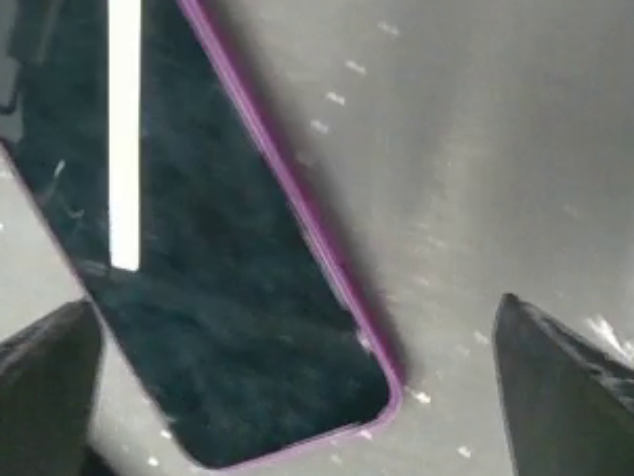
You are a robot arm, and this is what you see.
The camera sees the spot at pixel 106,265 at a depth of 222 mm.
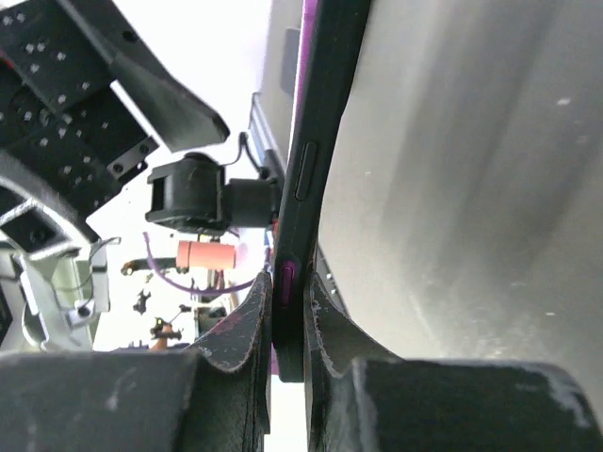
The camera sees the spot at pixel 447,240 at a depth of 179 mm.
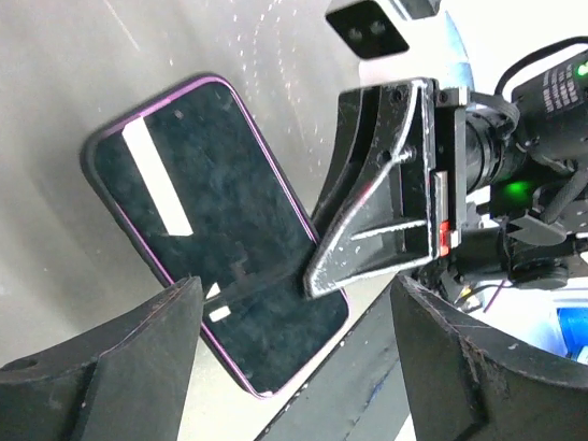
The camera sees the spot at pixel 577,274 at a depth of 404 mm.
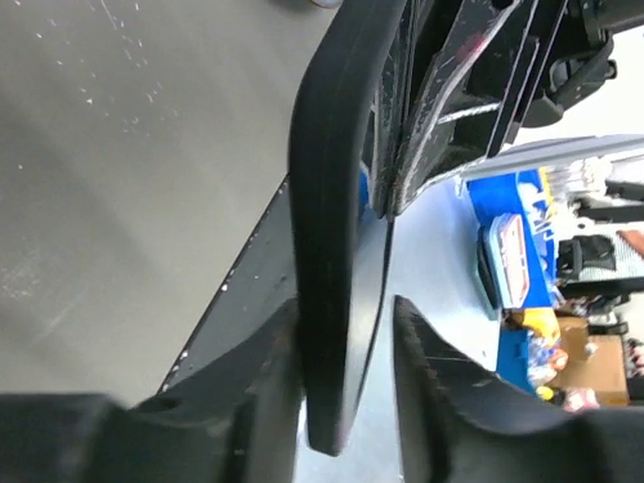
The camera sees the spot at pixel 43,165 at a depth of 244 mm.
